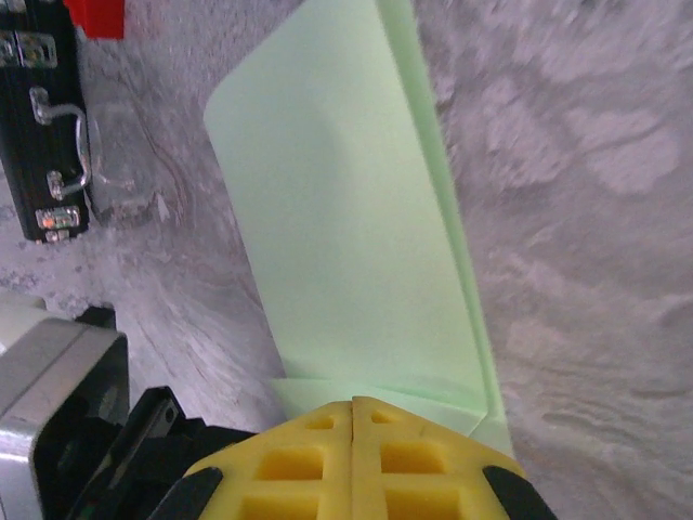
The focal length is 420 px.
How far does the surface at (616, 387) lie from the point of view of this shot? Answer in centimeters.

Depth: 7 centimeters.

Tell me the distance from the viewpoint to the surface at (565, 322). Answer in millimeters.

Roughly 77 millimeters from the viewpoint.

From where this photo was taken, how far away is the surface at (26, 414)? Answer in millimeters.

Looks like 97 millimeters.

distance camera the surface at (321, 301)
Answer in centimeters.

Somewhere near 14 centimeters.

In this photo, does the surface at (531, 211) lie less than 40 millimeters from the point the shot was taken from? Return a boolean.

False

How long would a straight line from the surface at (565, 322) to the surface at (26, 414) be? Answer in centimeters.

It comes to 12 centimeters.

